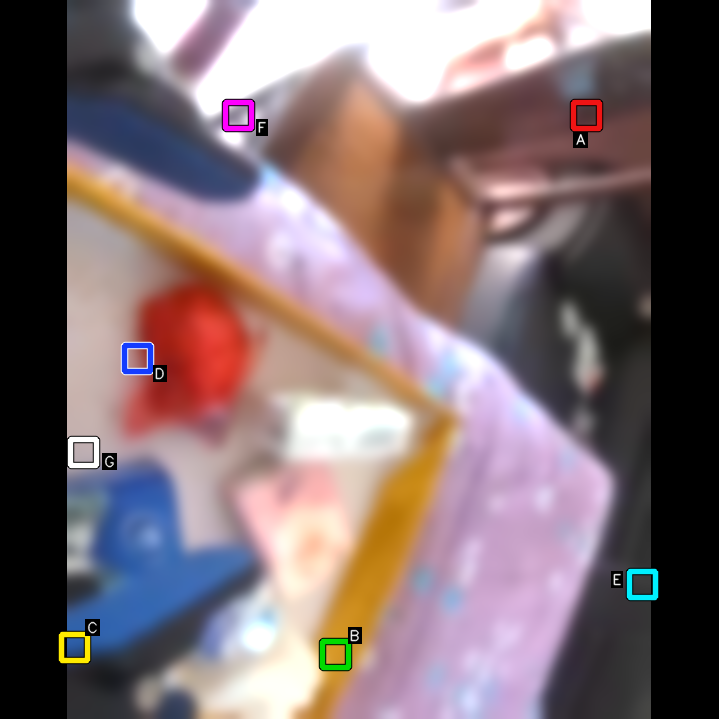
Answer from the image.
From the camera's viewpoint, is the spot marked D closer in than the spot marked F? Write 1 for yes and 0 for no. 1
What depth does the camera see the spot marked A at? It's roughly 576 mm from the lens.
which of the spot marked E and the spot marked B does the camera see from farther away The spot marked E is the farther one.
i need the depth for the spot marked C Approximately 60 mm.
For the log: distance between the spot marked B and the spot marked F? Best guess: 847 mm.
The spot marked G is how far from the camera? Depth: 202 mm.
